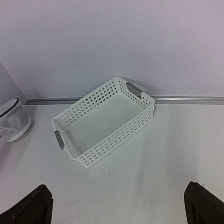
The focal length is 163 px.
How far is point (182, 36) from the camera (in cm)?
41.9
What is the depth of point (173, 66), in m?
0.502
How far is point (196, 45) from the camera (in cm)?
42.3
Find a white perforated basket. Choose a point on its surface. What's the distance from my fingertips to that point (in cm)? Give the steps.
Where the fingertips would meet: pixel (119, 194), depth ≈ 9.4 cm
White perforated basket: pixel (112, 141), depth ≈ 46.1 cm
Ahead = object depth − fingertip depth = 46.1 − 9.4 = 36.7 cm
Right of the fingertips ≈ -1.8 cm
Down from the fingertips ≈ 3.0 cm
Total distance = √(ahead² + right² + down²) = √(36.7² + (-1.8)² + 3.0²) = 36.9 cm
